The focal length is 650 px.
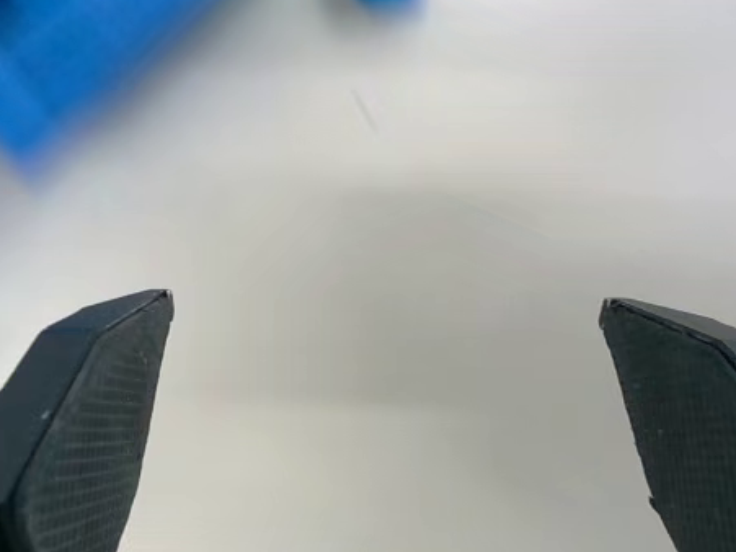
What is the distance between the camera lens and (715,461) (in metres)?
0.074

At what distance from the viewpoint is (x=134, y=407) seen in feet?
0.270

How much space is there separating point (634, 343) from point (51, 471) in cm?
7.8

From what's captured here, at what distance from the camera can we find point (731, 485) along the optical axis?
2.82 inches

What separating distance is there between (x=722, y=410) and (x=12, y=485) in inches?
2.88

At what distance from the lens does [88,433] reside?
0.068 metres

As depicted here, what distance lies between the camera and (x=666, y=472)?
0.086 m

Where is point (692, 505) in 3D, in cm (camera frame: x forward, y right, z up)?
(7.9, 4.0, -2.8)

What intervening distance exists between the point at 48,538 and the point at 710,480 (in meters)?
0.072

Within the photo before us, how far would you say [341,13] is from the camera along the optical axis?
0.723 ft

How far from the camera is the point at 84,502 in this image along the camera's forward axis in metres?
0.067

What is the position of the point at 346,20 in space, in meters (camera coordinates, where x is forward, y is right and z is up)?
(0.219, -0.008, 0.088)

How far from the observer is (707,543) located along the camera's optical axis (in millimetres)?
77

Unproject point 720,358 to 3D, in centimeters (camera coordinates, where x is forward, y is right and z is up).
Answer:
(7.3, 3.9, -0.9)

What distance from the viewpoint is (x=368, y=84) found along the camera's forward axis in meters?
0.207
